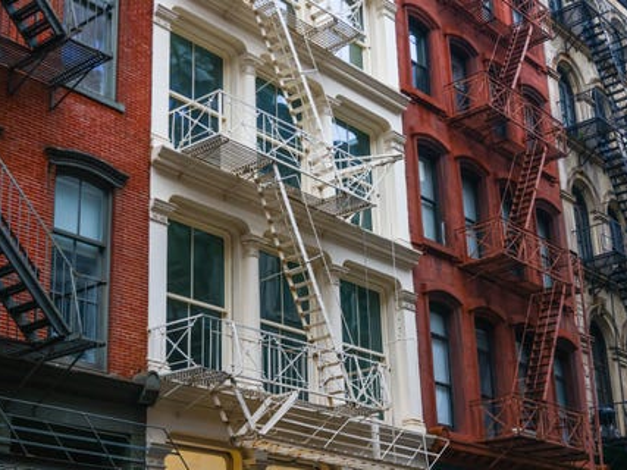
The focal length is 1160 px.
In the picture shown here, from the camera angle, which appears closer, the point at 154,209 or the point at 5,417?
the point at 5,417

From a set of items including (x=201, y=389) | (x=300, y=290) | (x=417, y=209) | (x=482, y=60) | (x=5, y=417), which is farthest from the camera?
(x=482, y=60)

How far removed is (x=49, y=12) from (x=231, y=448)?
7.57m

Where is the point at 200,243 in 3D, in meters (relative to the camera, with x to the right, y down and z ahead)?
(-1.95, 0.14, 19.98)

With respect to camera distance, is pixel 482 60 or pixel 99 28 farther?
pixel 482 60

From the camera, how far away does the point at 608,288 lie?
31.9m

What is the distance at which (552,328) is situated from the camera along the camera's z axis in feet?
89.1

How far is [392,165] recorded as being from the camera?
82.0 feet

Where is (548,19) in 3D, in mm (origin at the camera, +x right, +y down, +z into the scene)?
(6595, -6039, 32604)

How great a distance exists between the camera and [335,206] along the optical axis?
71.0ft

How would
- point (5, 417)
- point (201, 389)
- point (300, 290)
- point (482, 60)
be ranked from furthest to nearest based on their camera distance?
point (482, 60), point (300, 290), point (201, 389), point (5, 417)

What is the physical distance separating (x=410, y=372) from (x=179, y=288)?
6.12 metres

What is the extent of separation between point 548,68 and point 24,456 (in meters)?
23.2

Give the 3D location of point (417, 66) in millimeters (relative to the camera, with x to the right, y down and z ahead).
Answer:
(2516, -4058, 27998)

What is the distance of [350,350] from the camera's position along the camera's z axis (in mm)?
22400

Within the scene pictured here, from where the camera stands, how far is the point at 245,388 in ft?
60.5

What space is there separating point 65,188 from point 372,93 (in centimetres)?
931

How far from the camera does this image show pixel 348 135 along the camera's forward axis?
2495 cm

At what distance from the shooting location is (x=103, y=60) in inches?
688

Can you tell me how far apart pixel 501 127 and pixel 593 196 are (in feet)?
17.0

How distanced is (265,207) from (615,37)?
20475mm

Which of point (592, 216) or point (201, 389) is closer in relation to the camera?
point (201, 389)

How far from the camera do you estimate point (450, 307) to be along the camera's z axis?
25.5 meters
